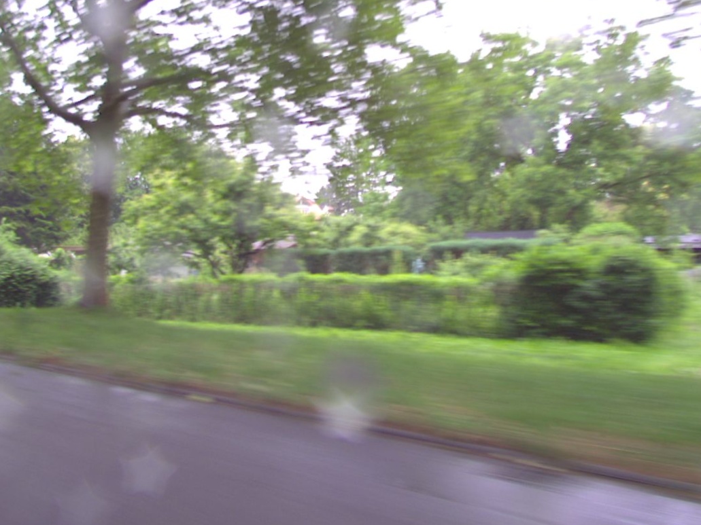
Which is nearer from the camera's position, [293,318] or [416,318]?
[416,318]

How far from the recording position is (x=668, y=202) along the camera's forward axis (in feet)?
138

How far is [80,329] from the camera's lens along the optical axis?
10731mm

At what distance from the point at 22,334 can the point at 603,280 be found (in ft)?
46.9

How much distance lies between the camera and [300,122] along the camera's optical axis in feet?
56.8

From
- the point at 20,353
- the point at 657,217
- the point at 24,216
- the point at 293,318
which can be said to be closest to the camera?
the point at 20,353

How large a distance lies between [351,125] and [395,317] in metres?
7.04

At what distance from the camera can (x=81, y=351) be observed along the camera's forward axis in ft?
30.5

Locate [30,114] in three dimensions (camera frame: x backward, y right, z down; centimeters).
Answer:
(-1848, -909, -411)

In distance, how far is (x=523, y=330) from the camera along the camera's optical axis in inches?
785

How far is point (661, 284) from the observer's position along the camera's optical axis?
18229mm

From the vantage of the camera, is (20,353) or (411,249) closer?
(20,353)

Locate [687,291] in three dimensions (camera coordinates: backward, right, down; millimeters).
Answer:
(-20189, 9424, 774)

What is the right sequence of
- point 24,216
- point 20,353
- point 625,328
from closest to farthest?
point 20,353 < point 625,328 < point 24,216

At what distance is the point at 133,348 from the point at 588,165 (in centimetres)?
3761

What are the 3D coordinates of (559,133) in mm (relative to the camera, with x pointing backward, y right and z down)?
(-43118, 12684, -7744)

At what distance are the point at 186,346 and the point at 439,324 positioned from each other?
12.7m

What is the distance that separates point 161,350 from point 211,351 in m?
0.71

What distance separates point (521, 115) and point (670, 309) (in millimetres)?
27379

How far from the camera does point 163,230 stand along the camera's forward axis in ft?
89.7

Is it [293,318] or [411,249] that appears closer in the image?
[293,318]

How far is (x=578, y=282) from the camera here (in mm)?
19095

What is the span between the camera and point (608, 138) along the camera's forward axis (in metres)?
42.9
